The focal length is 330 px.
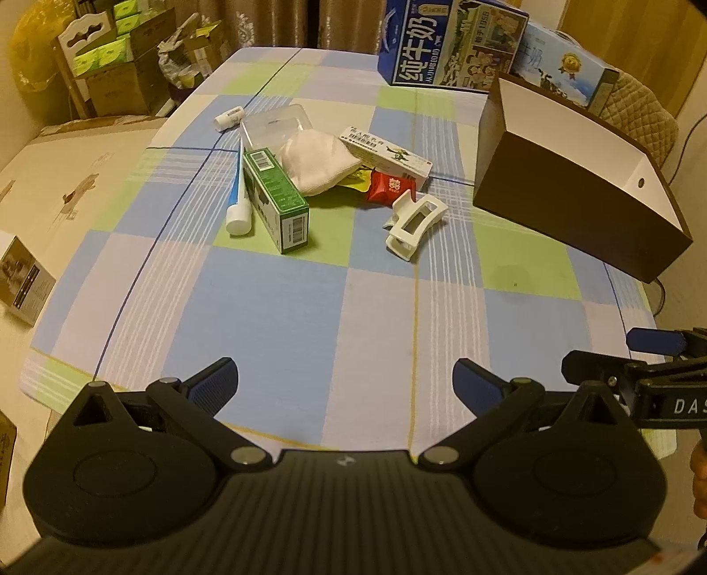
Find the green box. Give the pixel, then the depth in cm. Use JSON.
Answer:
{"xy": [274, 199], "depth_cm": 30.1}

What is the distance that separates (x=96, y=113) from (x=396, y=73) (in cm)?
122.2

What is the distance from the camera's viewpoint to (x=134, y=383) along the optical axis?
247mm

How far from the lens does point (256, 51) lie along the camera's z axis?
2.134 ft

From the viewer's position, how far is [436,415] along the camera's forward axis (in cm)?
25.7

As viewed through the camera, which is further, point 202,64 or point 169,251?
point 202,64

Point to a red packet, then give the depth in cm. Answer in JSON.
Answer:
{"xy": [389, 188], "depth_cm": 37.4}

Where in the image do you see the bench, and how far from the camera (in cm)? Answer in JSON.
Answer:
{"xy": [274, 319], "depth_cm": 29.7}

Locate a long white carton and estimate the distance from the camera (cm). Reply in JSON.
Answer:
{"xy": [385, 155], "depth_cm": 39.9}

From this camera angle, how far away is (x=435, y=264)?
346mm

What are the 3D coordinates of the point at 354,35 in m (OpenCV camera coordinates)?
(0.040, -1.216, 1.304)

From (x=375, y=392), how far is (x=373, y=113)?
1.472ft

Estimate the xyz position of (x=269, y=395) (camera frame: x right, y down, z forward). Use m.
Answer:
(-0.064, 0.095, 0.258)

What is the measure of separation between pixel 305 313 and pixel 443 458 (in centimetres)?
25.1

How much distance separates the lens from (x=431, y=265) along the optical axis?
1.133 feet

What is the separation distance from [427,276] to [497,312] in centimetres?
8.4

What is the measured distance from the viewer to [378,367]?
0.916ft

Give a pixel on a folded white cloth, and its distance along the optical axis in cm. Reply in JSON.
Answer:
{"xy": [316, 162], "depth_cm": 35.1}

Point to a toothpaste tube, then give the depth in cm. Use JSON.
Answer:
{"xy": [237, 195], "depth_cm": 33.6}

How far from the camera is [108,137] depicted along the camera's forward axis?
0.890m

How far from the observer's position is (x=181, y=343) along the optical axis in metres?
0.274

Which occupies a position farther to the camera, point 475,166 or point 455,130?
point 455,130
